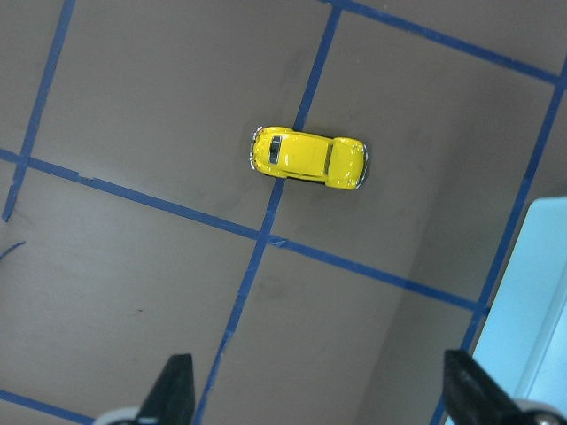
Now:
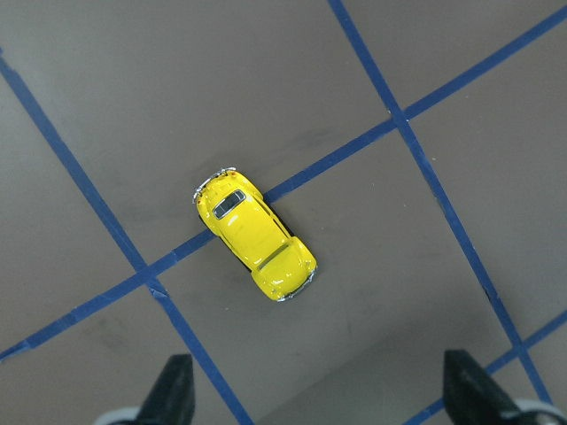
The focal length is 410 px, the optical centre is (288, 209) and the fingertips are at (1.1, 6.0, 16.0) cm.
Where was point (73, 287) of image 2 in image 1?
[228, 277]
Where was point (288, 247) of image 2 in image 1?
[333, 145]
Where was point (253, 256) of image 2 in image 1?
[316, 169]
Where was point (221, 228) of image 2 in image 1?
[283, 169]
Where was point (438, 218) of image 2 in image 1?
[422, 43]
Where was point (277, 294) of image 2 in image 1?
[353, 182]
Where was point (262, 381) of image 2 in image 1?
[390, 247]
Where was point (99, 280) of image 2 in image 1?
[239, 262]
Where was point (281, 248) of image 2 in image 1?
[329, 149]
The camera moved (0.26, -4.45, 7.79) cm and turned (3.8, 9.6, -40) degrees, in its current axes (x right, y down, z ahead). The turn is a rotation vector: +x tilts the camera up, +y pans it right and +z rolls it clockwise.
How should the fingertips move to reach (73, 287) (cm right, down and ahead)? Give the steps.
Match in image 1: (228, 277)
Lens distortion: small
Without the rotation = (228, 277) rotated by (-3.8, -9.6, 40) degrees = (119, 225)
Disparity in y = 225 - 287 = -62 px
Pixels from centre = 225 - 209 = 16 px
Depth = (focal length * move down - pixels from centre * move ahead) / disparity = (410 * (-4.45) - 16 * 7.79) / (-62) = (-1824.5 - 124.64) / (-62) = -1949.14 / (-62) = 31.4 cm
Right of the camera = (x - centre x) * depth / focal length = (73 - 288) * 31.4 / 410 = -16.5 cm
Down from the camera = (y - centre y) * depth / focal length = (287 - 209) * 31.4 / 410 = 6.0 cm
Offset = (right, down, depth) - fingertips = (-16.5, 6.0, 31.4) - (1.1, 6.0, 16.0) = (-17.6, 0.0, 15.4) cm
Would closing now pinch that exact spot? no
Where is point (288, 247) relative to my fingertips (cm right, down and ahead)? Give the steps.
Match in image 1: (333, 145)
Lens distortion: small
Without the rotation = (333, 145) rotated by (-3.8, -9.6, 40) degrees = (290, 191)
Disparity in y = 191 - 247 = -56 px
Pixels from centre = 191 - 209 = -18 px
Depth = (focal length * move down - pixels from centre * move ahead) / disparity = (410 * (-4.45) - (-18) * 7.79) / (-56) = (-1824.5 - (-140.22)) / (-56) = -1684.28 / (-56) = 30.1 cm
Right of the camera = (x - centre x) * depth / focal length = (288 - 288) * 30.1 / 410 = 0.0 cm
Down from the camera = (y - centre y) * depth / focal length = (247 - 209) * 30.1 / 410 = 2.8 cm
Offset = (right, down, depth) - fingertips = (0.0, 2.8, 30.1) - (1.1, 6.0, 16.0) = (-1.1, -3.2, 14.1) cm
Would closing now pinch that exact spot? no
